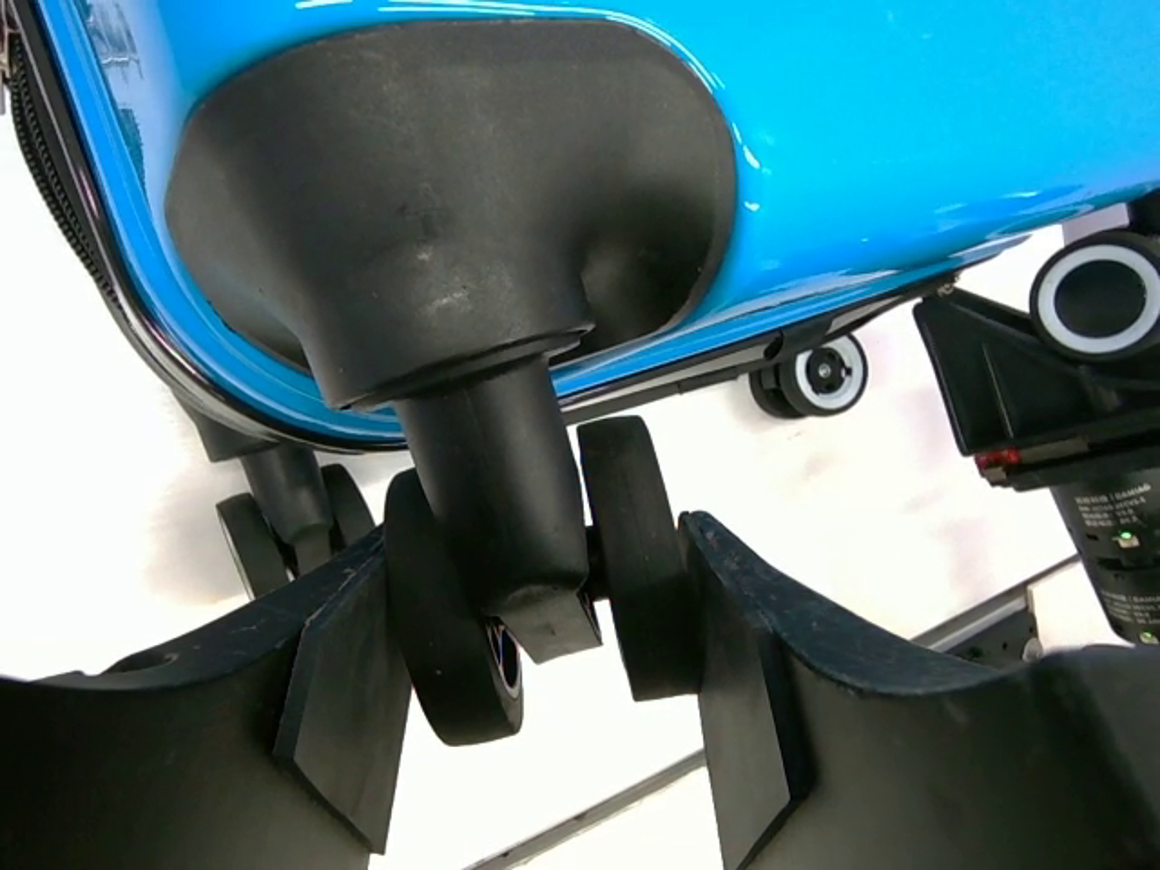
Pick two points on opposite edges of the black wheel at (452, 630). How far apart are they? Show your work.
Real size ≈ 4.5 cm
Opposite edges: (399, 475), (490, 739)
Size in the image = √((490 − 399)² + (739 − 475)²) = 279 px
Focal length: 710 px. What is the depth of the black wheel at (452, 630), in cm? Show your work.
Distance = focal length × real size ÷ size in the image = 710 × 4.5 ÷ 279 = 11.5 cm
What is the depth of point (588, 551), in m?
0.116
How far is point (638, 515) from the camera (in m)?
0.117
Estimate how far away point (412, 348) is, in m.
0.085
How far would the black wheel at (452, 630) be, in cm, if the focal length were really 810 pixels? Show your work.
Distance = focal length × real size ÷ size in the image = 810 × 4.5 ÷ 279 = 13.1 cm
